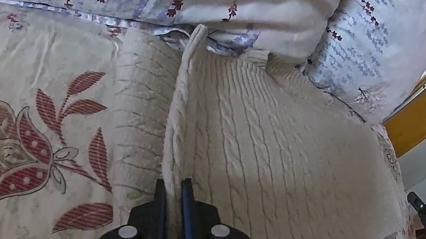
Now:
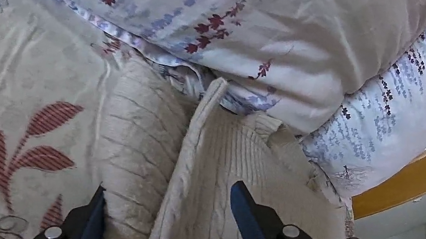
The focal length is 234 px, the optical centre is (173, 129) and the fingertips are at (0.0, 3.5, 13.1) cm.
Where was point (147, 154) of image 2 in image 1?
[148, 85]
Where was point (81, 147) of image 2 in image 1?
[108, 97]
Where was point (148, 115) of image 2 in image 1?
[145, 59]
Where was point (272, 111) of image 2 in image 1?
[258, 45]
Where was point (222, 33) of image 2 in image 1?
out of view
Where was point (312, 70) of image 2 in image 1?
[276, 0]
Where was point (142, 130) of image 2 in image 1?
[142, 69]
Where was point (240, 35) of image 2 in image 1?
out of view
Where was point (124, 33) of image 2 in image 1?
[121, 21]
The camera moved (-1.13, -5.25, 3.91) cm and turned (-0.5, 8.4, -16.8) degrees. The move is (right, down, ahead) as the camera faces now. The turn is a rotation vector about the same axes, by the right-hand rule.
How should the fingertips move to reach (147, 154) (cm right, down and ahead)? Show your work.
Same point in image 1: (148, 85)
Lens distortion: small
With the camera's turn undone = (148, 85) rotated by (0.5, -8.4, 16.8) degrees = (128, 71)
Parallax in y = 71 - 154 = -83 px
Pixels from centre = 71 - 129 = -58 px
Depth = (focal length × move down - pixels from centre × move ahead) / parallax = (234 × (-5.25) - (-58) × 3.91) / (-83) = (-1228.5 - (-226.78)) / (-83) = -1001.72 / (-83) = 12.1 cm
Right of the camera = (x - centre x) × depth / focal length = (147 - 173) × 12.1 / 234 = -1.3 cm
Down from the camera = (y - centre y) × depth / focal length = (154 - 129) × 12.1 / 234 = 1.3 cm
From the fingertips = (right, down, depth) - fingertips = (-1.3, 1.3, 12.1) - (0.0, 3.5, 13.1) = (-1.3, -2.2, -1.0) cm
Between the fingers? no
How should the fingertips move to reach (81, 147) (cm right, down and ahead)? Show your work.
Same point in image 1: (108, 97)
Lens distortion: small
With the camera's turn undone = (108, 97) rotated by (0.5, -8.4, 16.8) degrees = (83, 70)
Parallax in y = 70 - 147 = -77 px
Pixels from centre = 70 - 129 = -59 px
Depth = (focal length × move down - pixels from centre × move ahead) / parallax = (234 × (-5.25) - (-59) × 3.91) / (-77) = (-1228.5 - (-230.69)) / (-77) = -997.81 / (-77) = 13.0 cm
Right of the camera ≈ -5.4 cm
Down from the camera ≈ 1.1 cm
From the fingertips = (right, down, depth) - fingertips = (-5.4, 1.1, 13.0) - (0.0, 3.5, 13.1) = (-5.4, -2.4, -0.1) cm
Between the fingers? no
